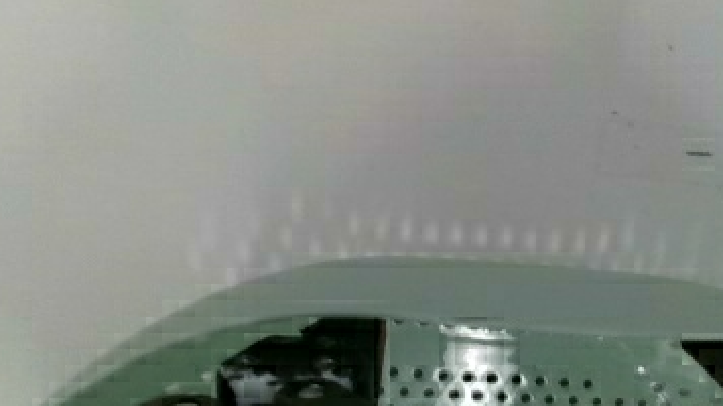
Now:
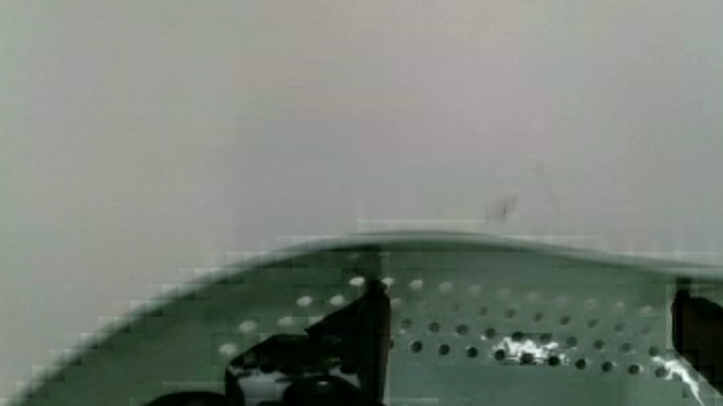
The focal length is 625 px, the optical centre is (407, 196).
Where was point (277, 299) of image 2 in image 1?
out of view
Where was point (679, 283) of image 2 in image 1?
out of view
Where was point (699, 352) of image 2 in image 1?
moved
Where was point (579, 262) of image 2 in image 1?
out of view
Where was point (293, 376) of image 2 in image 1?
on the gripper
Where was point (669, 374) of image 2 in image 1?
out of view
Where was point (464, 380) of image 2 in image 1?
out of view
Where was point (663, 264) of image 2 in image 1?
out of view
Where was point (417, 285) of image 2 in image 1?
out of view
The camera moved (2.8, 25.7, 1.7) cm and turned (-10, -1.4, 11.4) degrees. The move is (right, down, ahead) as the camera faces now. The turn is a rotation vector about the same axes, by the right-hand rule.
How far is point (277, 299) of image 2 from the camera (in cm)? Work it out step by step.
Same point in image 1: out of view, so can't triangulate
Depth by eye ~ 18.8 cm
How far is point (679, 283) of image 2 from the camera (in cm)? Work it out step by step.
Same point in image 1: out of view, so can't triangulate
Depth by eye ~ 18.6 cm
